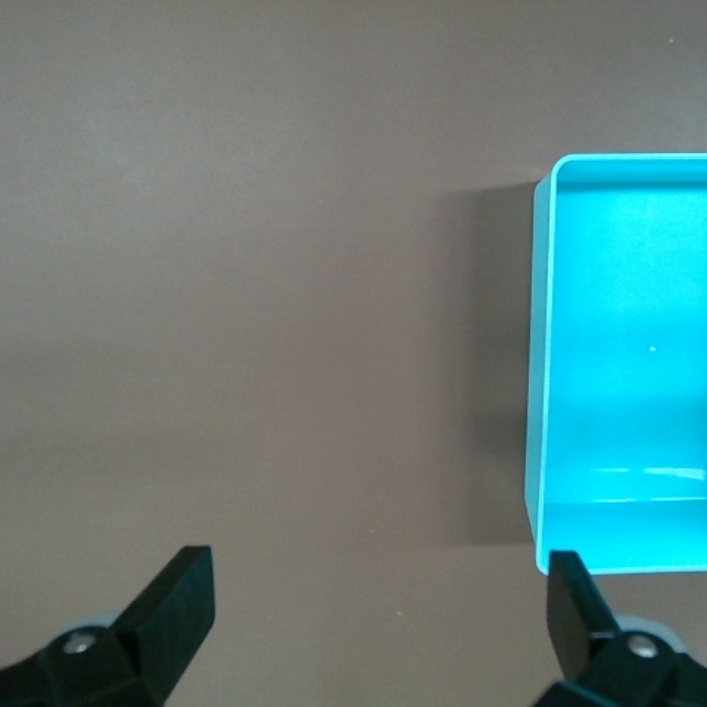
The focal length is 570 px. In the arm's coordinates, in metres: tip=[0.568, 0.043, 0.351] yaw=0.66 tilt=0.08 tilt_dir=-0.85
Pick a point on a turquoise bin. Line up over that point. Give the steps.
Turquoise bin: at (706, 283)
Where the gripper would land: (405, 343)
Error right in the image ~ 0.268 m
Error up in the image ~ 0.050 m
Image right, in the arm's axes = (cos(yaw), sin(yaw)) = (cos(0.66), sin(0.66)) = (0.790, 0.613)
Image up, in the arm's axes = (-sin(yaw), cos(yaw)) = (-0.613, 0.790)
Move = error right * image right + error up * image up = 0.268 * (0.790, 0.613) + 0.050 * (-0.613, 0.790) = (0.181, 0.204) m
Goal = tip + move = (0.568, 0.043) + (0.181, 0.204) = (0.749, 0.247) m
Distance to move = sqrt(0.181**2 + 0.204**2) = 0.273 m
Lined up to begin with (within 0.02 m)? 0.273 >= 0.02, so no
